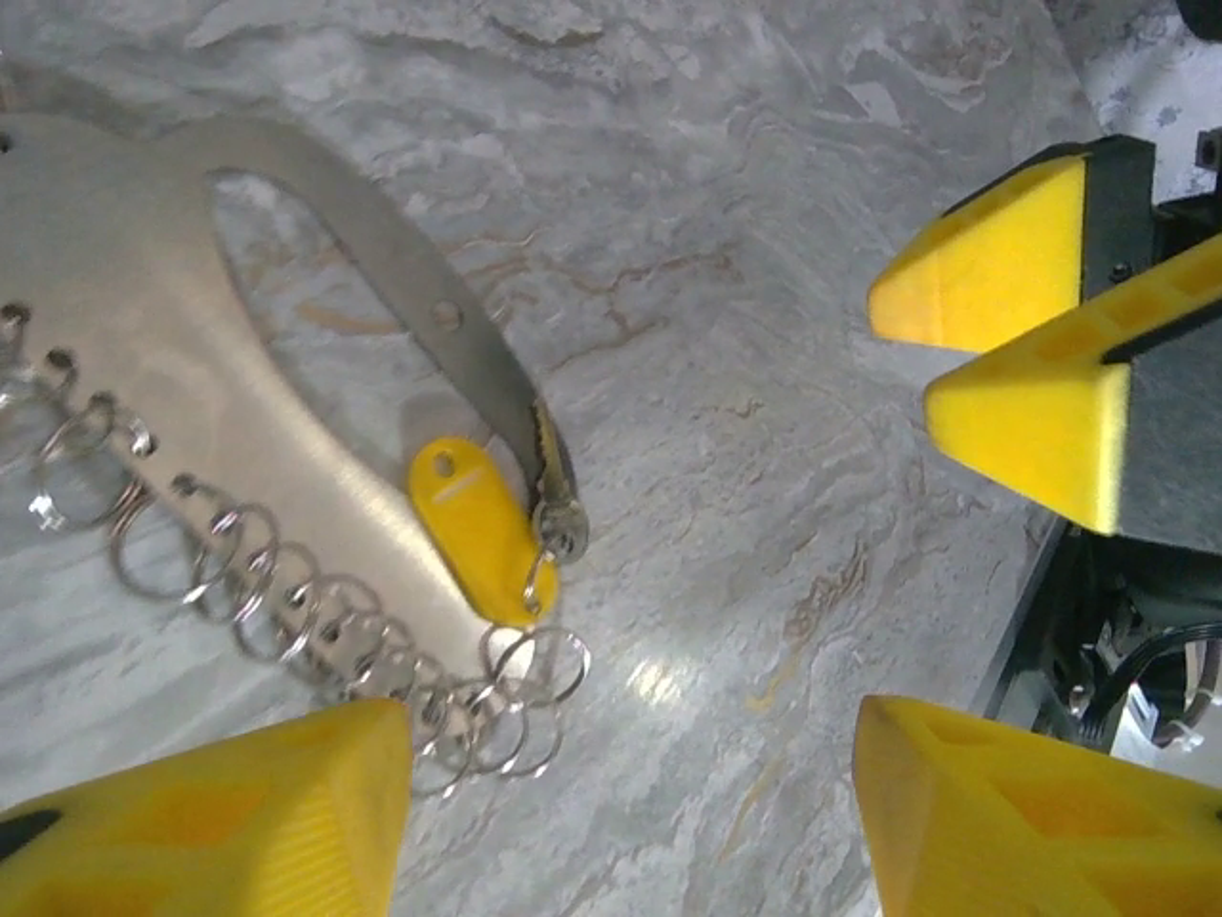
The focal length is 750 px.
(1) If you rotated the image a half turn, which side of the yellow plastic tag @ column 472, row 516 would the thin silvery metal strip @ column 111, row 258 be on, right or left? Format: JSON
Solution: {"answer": "right"}
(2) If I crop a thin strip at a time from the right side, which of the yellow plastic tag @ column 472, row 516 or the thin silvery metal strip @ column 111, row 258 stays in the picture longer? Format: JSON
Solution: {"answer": "the thin silvery metal strip"}
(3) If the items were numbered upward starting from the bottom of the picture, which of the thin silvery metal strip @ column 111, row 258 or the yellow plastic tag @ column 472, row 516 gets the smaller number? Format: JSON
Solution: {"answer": "the yellow plastic tag"}
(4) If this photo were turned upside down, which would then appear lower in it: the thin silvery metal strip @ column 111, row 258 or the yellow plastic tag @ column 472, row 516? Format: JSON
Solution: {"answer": "the thin silvery metal strip"}
